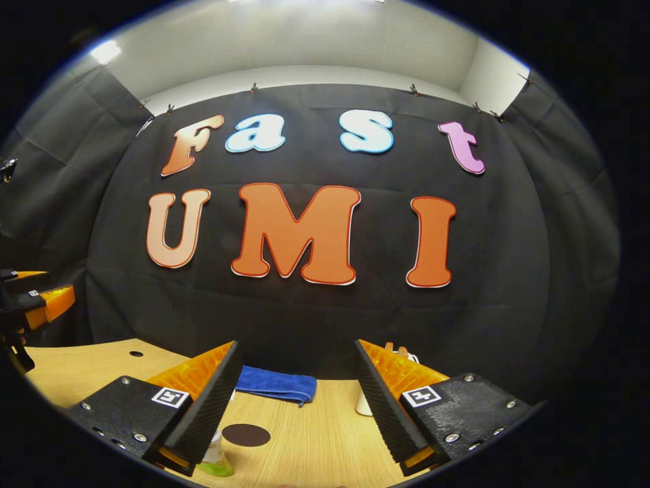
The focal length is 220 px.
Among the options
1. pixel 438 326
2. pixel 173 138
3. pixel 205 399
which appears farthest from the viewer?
pixel 173 138

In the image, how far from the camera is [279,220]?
594mm

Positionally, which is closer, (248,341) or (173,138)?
(248,341)

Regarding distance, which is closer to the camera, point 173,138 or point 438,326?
point 438,326

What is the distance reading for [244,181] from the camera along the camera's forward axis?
2.091 ft

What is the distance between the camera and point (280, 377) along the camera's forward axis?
504 millimetres

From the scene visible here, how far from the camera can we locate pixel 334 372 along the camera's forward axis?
54.1cm

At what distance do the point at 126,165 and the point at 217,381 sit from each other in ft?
3.92

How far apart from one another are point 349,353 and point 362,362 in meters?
0.50

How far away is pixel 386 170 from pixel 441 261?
353 mm

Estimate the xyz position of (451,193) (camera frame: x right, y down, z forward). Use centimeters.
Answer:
(42.5, -18.8, 61.7)

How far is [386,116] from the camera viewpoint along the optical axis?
29.11 inches

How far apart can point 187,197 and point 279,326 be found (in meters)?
0.56

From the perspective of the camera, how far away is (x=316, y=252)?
0.58 metres

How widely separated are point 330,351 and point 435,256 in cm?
42.2

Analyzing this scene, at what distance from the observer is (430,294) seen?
55.3 cm

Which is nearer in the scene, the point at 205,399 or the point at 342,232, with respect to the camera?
the point at 205,399

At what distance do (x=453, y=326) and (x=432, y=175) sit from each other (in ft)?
1.78

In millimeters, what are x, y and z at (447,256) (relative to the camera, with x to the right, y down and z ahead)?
(362, 38, 570)

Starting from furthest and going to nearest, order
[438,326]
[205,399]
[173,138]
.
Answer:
1. [173,138]
2. [438,326]
3. [205,399]

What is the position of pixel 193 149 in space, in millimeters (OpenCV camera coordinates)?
(-525, -453, 700)

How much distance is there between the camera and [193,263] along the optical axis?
57.0cm

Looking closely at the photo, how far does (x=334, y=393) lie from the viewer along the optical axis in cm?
47.6
